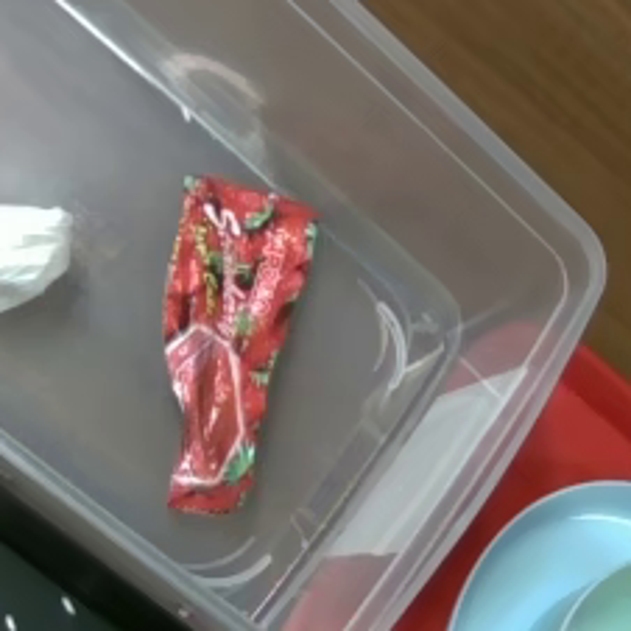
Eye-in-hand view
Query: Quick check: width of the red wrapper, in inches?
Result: 1.7 inches
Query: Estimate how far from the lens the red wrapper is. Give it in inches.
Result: 14.2 inches
